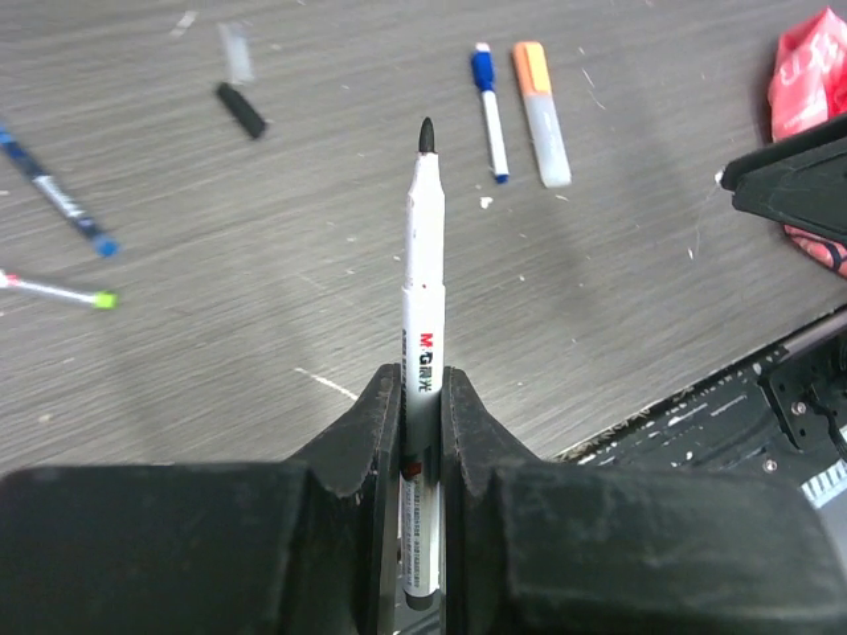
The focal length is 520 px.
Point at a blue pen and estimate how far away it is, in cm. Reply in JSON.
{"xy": [481, 60], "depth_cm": 39.3}
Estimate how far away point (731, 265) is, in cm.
44.1
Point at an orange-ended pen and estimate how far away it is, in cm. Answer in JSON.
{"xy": [531, 62], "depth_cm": 39.9}
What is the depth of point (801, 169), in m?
0.194
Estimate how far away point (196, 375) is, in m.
0.315
